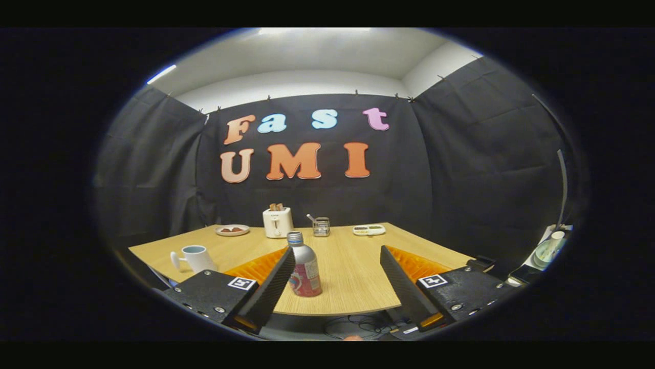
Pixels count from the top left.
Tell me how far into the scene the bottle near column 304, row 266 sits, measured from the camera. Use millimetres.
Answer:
255 mm
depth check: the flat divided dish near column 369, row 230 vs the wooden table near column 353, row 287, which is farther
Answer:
The flat divided dish
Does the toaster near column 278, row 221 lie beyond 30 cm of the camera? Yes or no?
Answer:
Yes
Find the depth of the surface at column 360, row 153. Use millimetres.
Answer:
1012 mm
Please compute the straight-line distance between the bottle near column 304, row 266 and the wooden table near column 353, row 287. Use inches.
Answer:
6.1 in
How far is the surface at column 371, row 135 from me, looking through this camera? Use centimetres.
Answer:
101.1 cm
